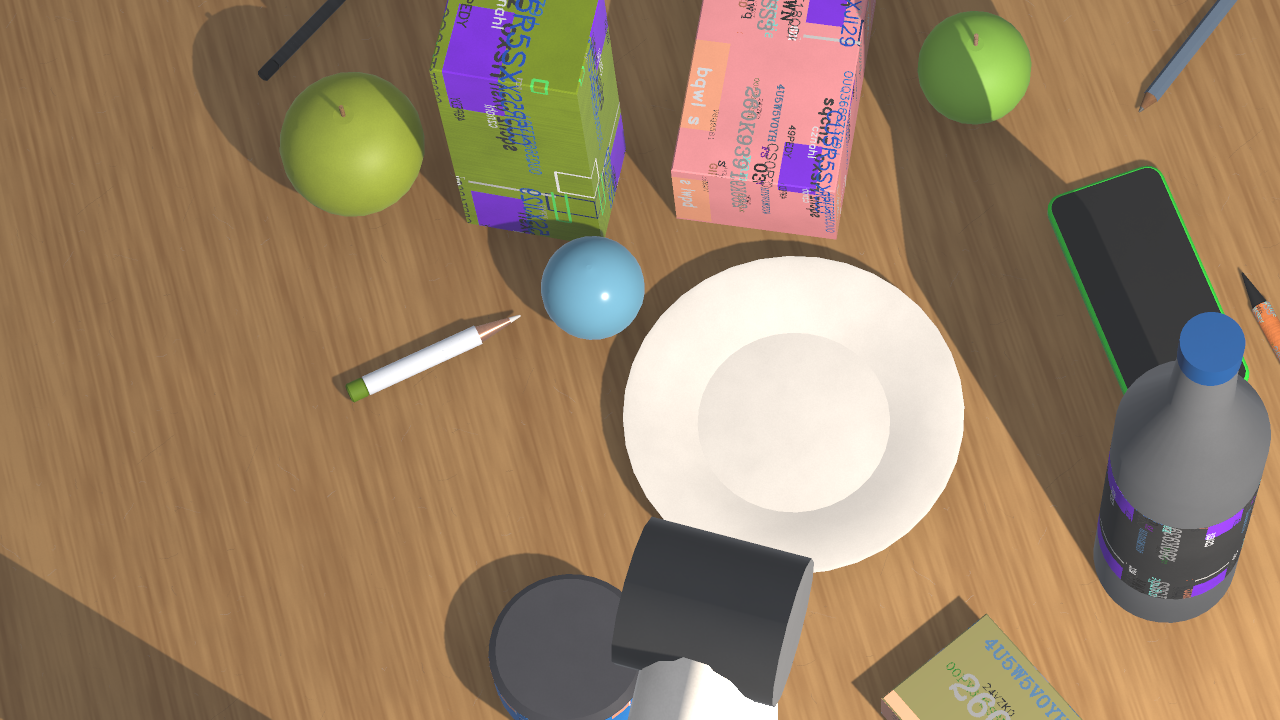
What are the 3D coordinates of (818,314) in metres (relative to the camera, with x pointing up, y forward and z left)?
(0.025, 2.027, -0.098)

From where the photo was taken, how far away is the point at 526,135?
1.941m

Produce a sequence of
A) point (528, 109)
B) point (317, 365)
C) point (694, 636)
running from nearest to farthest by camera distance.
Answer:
point (694, 636)
point (528, 109)
point (317, 365)

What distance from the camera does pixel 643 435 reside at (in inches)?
78.70

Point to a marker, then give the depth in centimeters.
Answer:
[424, 359], 202.9 centimeters

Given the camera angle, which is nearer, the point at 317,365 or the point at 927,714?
the point at 927,714

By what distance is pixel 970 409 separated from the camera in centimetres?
201.0

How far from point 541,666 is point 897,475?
0.221m

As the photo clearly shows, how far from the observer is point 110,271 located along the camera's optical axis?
2072 mm

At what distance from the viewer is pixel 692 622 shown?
1.238m

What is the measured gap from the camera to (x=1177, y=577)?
74.34 inches

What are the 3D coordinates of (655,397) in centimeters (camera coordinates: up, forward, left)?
(-2.0, 200.9, -0.8)

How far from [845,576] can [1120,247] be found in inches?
9.52

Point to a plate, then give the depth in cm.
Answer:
[795,410], 201.2 cm

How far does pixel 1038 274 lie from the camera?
2.038 metres

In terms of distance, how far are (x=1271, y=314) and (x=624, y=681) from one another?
0.410 metres

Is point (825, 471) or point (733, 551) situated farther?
point (825, 471)

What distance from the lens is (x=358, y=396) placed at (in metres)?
2.025

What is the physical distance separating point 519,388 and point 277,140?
209 mm
